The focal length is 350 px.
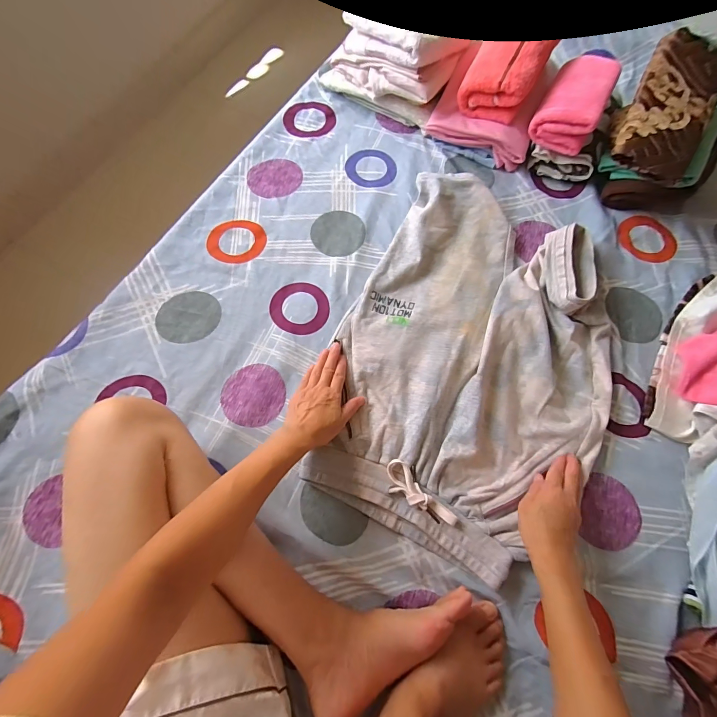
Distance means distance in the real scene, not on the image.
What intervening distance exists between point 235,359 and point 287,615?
13.22 inches

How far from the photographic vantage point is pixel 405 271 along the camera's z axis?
565mm

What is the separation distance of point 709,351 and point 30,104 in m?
1.724

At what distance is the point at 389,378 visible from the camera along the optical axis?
1.693ft

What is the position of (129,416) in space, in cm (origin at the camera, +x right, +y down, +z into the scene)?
(-24.3, 6.1, 37.7)

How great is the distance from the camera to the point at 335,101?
699 millimetres

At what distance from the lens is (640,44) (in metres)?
0.673

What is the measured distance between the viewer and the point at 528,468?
46.9 centimetres

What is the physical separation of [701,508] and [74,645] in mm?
628

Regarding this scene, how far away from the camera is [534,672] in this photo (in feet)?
1.328

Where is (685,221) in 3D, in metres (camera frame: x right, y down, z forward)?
(0.539, -0.226, 0.586)

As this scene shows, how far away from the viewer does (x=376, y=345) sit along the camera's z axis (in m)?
0.528

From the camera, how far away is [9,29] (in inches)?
37.22

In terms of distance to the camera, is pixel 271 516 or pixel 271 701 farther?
pixel 271 516

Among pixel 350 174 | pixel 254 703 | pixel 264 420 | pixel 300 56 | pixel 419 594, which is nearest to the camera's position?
pixel 254 703

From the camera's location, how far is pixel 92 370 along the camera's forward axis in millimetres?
527

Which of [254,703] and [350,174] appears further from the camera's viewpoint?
[350,174]

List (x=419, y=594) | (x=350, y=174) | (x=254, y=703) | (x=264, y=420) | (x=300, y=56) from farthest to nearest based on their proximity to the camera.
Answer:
(x=300, y=56) > (x=350, y=174) > (x=264, y=420) > (x=419, y=594) > (x=254, y=703)

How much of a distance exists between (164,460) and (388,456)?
0.269m

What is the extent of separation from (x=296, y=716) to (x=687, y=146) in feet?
2.927

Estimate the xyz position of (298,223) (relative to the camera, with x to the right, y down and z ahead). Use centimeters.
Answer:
(-10.4, -23.3, 61.3)

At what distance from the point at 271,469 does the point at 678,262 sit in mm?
696

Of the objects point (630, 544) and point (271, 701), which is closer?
point (271, 701)
